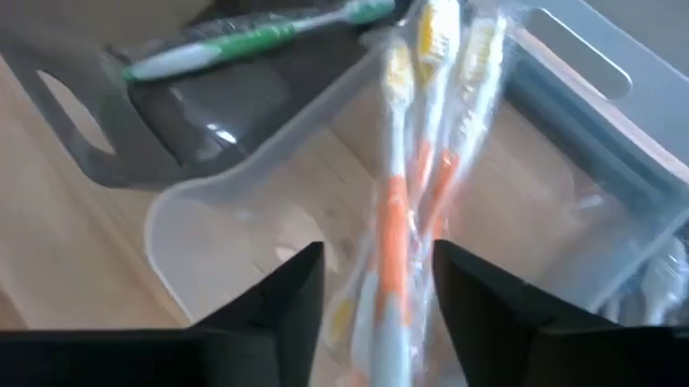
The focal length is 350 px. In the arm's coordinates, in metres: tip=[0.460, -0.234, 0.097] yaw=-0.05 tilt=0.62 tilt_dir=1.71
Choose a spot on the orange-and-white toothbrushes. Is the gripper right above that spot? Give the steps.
Orange-and-white toothbrushes: at (398, 204)
Spot straight below the gripper: (385, 257)
Gap right in the image: about 0.005 m
Gap up in the image: about 0.020 m
Image right, in the arm's axes = (cos(yaw), sin(yaw)) = (cos(-0.05), sin(-0.05)) = (0.999, -0.050)
Image up, in the arm's axes = (-sin(yaw), cos(yaw)) = (0.050, 0.999)
Move = gap right * image right + gap up * image up = 0.005 * (0.999, -0.050) + 0.020 * (0.050, 0.999) = (0.006, 0.020) m
Goal = tip + move = (0.460, -0.234) + (0.006, 0.020) = (0.466, -0.214) m
Distance to move = sqrt(0.006^2 + 0.020^2) = 0.021 m
Lined up (within 0.02 m)? 0.021 >= 0.02, so no
